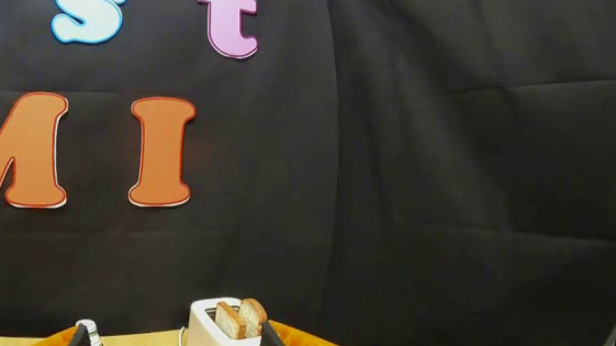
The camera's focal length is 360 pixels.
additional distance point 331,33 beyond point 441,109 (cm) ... 27
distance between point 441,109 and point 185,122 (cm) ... 70
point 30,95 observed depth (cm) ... 59
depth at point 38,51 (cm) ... 60
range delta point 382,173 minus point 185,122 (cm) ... 19
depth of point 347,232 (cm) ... 109
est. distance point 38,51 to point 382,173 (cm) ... 100
